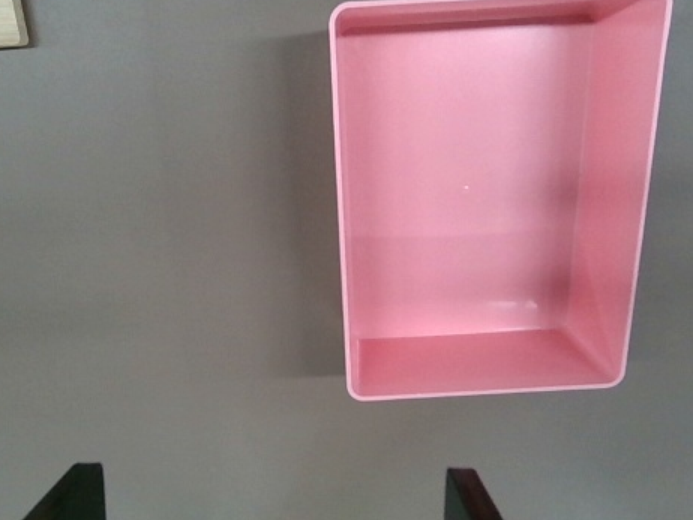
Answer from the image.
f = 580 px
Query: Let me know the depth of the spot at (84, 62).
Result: Roughly 50.2 cm from the viewpoint.
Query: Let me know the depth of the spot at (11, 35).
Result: Roughly 47.9 cm from the viewpoint.
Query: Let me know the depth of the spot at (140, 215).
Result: Roughly 54.7 cm from the viewpoint.
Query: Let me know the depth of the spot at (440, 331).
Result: Roughly 59.7 cm from the viewpoint.
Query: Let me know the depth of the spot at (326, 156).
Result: Roughly 53.8 cm from the viewpoint.
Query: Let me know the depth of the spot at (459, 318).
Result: Roughly 59.4 cm from the viewpoint.
